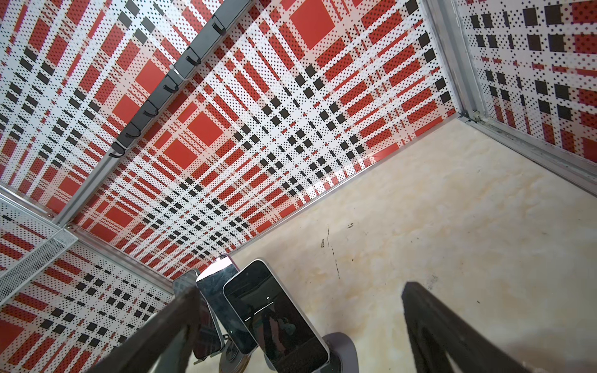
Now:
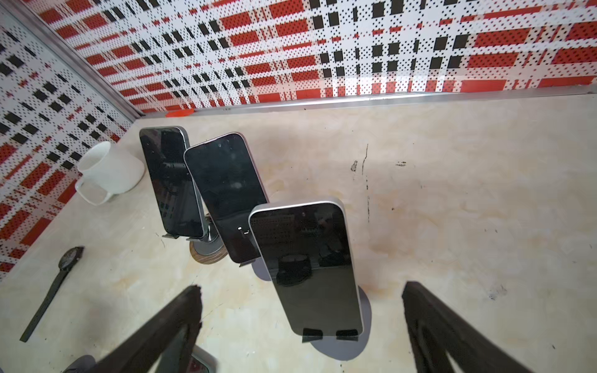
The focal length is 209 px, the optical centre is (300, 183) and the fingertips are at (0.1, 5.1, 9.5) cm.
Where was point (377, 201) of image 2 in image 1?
[341, 260]
